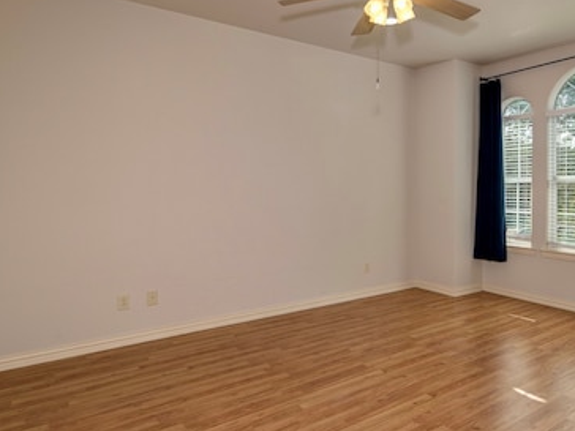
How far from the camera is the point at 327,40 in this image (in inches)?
175

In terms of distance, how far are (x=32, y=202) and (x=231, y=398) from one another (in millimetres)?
2068

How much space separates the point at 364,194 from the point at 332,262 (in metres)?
0.93

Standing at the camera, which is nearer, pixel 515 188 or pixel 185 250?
pixel 185 250

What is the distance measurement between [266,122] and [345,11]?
1.33 m

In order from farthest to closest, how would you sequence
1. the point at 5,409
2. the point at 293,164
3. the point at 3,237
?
the point at 293,164 → the point at 3,237 → the point at 5,409

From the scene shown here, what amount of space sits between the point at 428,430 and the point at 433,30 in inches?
137

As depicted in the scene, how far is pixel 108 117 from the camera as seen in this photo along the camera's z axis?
3.59 m

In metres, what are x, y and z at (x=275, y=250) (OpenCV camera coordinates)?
(-0.10, 0.35, 4.54)

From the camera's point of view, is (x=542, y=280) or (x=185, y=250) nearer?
(x=185, y=250)

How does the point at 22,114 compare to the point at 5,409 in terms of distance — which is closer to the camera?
the point at 5,409

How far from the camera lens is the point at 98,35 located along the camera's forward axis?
11.5ft

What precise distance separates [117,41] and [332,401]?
3.22m

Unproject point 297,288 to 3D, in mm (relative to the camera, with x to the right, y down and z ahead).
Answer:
(133, 771, 4732)

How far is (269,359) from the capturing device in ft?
11.3

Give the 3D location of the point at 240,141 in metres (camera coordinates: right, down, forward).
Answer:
(-0.44, -0.75, 4.24)

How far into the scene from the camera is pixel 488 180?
16.5ft

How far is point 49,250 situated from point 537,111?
508cm

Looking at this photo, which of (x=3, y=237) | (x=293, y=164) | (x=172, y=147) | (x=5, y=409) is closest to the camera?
(x=5, y=409)

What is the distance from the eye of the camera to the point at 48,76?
335 cm

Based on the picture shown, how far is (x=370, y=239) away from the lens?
5.27 meters

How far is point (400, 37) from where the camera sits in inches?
169

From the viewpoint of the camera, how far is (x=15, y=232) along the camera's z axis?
3313mm
